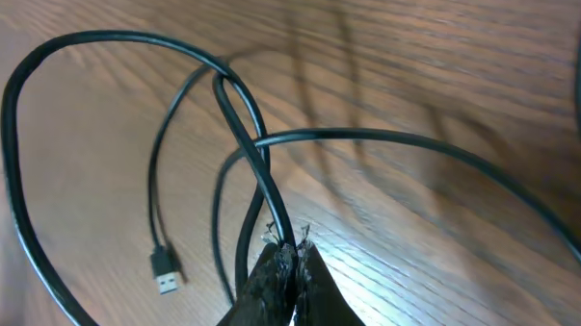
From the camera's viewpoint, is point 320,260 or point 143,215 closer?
point 320,260

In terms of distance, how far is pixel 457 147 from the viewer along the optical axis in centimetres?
14.7

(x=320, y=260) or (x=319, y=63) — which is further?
(x=319, y=63)

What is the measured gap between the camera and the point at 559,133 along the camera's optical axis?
12.9 centimetres

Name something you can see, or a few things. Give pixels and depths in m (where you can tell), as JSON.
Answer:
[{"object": "black cable", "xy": [251, 163]}, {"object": "USB plug", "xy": [168, 271], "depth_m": 0.227}]

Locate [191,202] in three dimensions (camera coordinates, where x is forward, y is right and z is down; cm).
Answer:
(22.9, -7.3, 2.9)

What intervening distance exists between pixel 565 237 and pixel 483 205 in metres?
0.029

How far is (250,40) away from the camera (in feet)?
0.717

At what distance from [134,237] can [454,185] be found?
241mm

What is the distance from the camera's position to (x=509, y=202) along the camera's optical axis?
135mm

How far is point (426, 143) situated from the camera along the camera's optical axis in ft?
0.504

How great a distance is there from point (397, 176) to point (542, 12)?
94 millimetres

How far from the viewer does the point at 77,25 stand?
35.6 cm

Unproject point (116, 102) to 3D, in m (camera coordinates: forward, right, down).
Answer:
(0.296, -0.168, -0.059)

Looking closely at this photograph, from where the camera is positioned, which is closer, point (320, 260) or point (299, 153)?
point (320, 260)

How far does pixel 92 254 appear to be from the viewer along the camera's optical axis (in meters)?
0.286

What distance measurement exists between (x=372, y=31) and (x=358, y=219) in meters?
0.105

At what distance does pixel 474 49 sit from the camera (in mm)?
148
